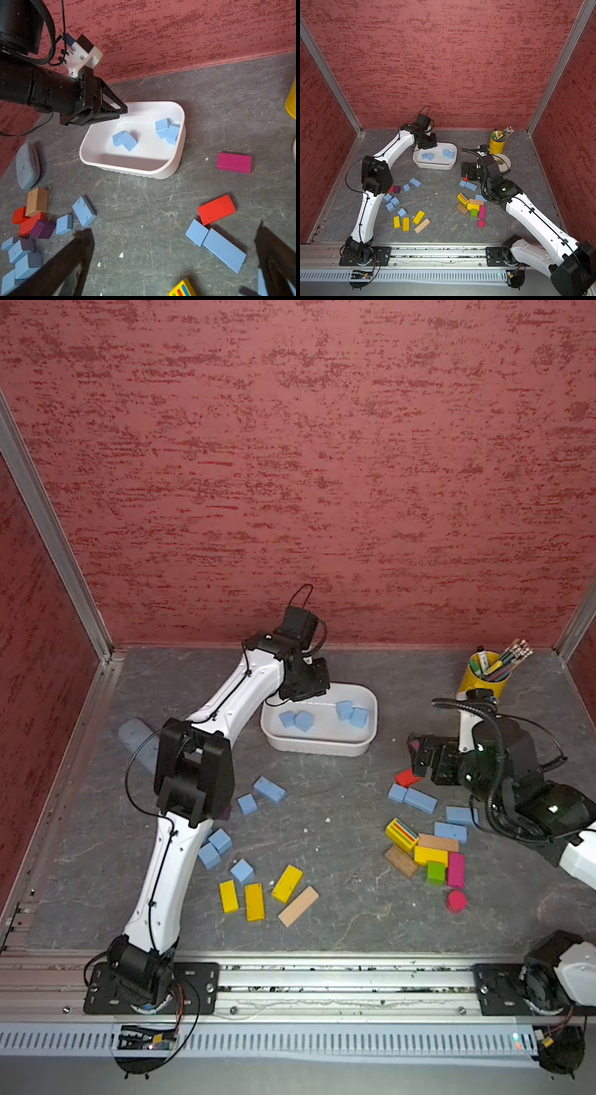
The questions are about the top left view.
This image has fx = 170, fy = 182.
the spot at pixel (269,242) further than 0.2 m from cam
No.

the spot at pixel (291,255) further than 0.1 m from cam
No.

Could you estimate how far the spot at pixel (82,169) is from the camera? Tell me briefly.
Roughly 0.481 m.

